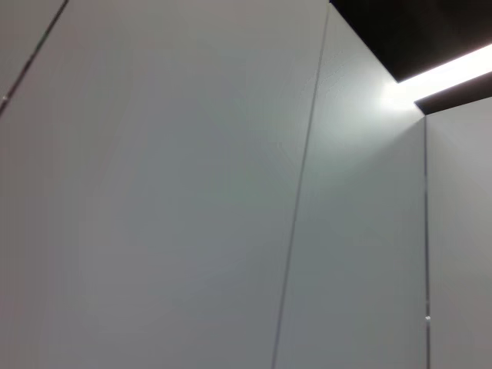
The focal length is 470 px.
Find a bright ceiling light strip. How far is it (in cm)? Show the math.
Pixel: (469, 67)
Endpoints: (443, 65), (452, 86)
Apparent span = sqrt((452 - 443)^2 + (86 - 65)^2) = 23 px
True span: about 15.8 cm
Distance from the camera = focal length * true span / apparent span = 470 * 15.8 / 23 = 322.9 cm
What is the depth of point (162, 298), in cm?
50.0
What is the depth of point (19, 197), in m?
0.426
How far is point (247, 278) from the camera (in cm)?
59.7
